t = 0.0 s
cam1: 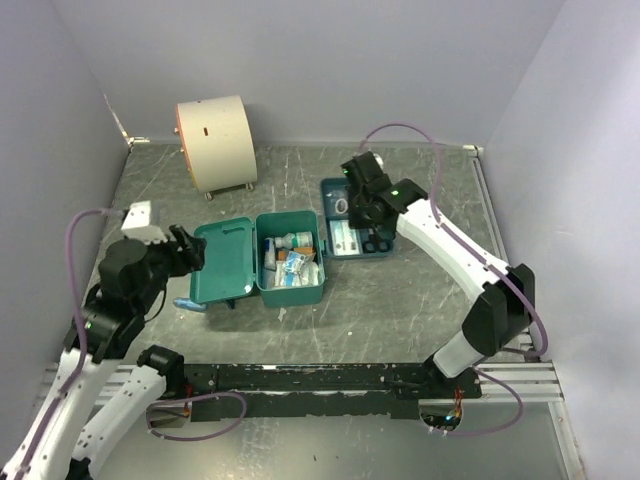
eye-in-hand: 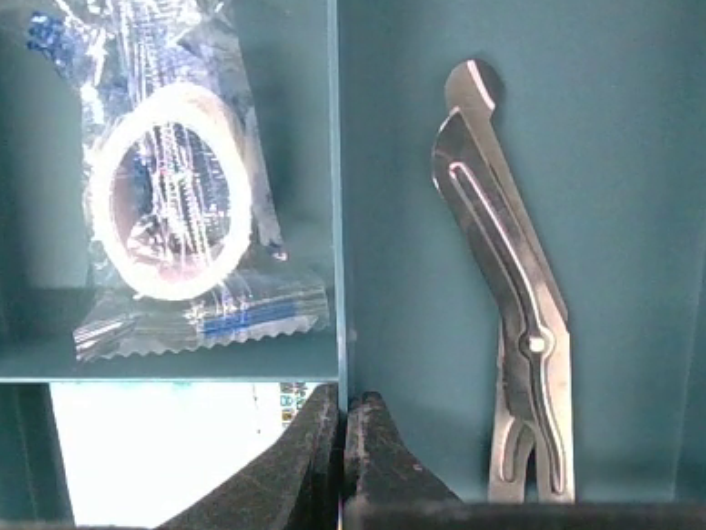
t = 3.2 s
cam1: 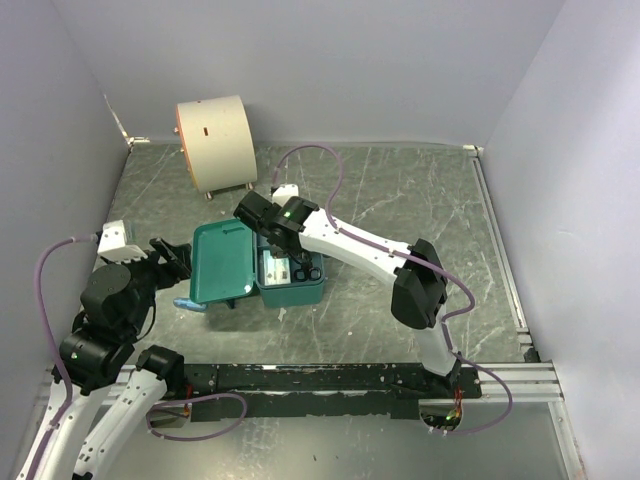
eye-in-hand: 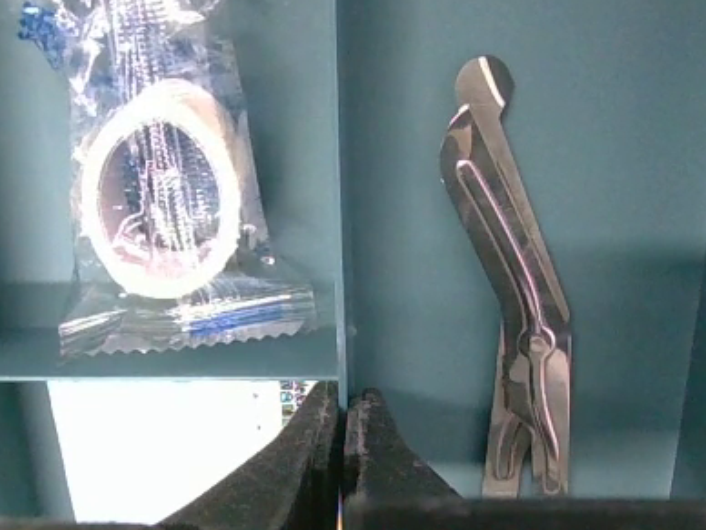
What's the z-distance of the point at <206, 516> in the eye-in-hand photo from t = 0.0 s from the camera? about 8.0 centimeters
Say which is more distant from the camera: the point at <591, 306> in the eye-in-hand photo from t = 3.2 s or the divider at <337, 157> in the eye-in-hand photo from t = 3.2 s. the point at <591, 306> in the eye-in-hand photo from t = 3.2 s
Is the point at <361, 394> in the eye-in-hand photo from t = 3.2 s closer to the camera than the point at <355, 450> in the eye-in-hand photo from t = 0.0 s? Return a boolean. false
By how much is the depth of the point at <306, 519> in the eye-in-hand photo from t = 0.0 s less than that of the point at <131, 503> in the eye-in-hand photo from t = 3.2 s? 7.5 centimeters
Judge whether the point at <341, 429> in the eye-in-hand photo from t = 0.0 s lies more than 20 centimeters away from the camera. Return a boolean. false
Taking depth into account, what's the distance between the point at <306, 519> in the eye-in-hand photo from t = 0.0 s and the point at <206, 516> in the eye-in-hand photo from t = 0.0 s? about 1.2 centimeters
